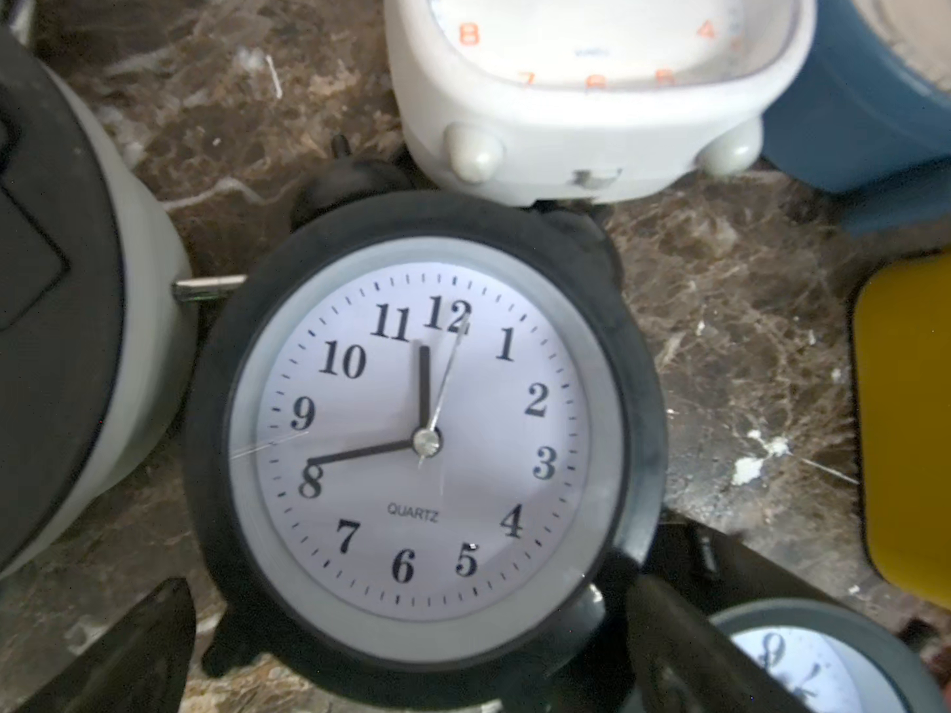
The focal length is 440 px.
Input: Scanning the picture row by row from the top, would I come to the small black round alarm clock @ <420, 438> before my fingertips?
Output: Yes.
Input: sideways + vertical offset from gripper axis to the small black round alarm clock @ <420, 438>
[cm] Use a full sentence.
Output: The gripper should go 0.2 centimetres to the right and 2.6 centimetres up.
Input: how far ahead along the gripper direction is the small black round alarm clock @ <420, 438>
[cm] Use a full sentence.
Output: The approach depth from the fingertips to the small black round alarm clock @ <420, 438> is about 2.0 centimetres.
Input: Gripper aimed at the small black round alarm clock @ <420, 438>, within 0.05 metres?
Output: Yes
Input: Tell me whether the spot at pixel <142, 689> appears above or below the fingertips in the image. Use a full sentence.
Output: In the image, the spot at pixel <142, 689> is below the fingertips.
